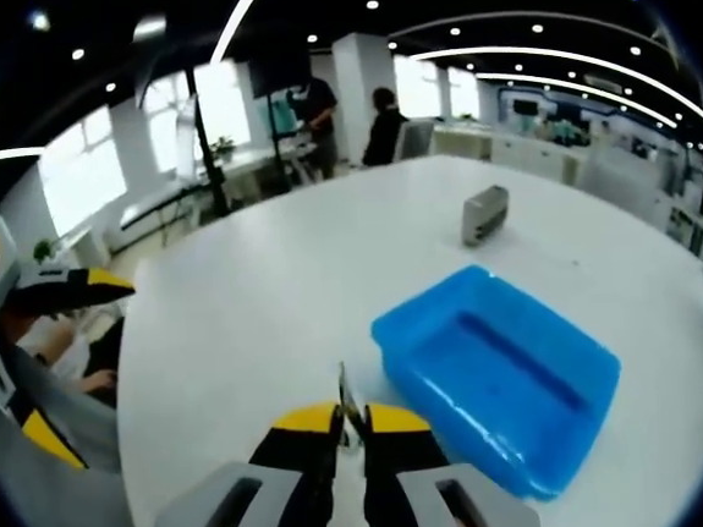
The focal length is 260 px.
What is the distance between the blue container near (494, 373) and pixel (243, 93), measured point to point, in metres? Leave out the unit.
4.52
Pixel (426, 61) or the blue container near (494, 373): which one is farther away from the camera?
pixel (426, 61)
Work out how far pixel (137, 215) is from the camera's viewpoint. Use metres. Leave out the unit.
0.49
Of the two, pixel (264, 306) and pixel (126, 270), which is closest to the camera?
pixel (264, 306)
